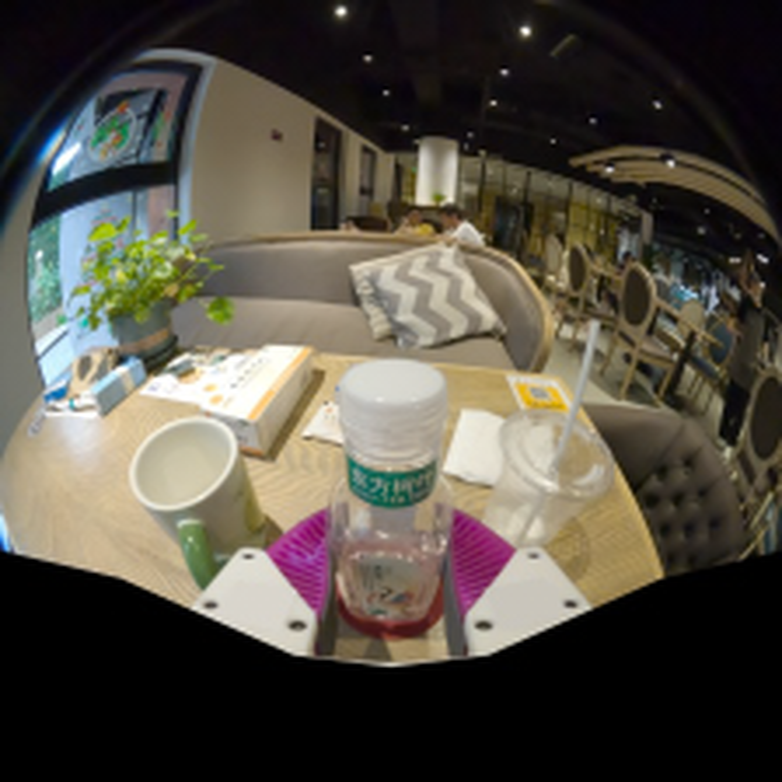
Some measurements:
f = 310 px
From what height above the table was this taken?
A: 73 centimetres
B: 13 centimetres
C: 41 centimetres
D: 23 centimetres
D

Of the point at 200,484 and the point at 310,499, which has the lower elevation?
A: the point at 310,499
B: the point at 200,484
A

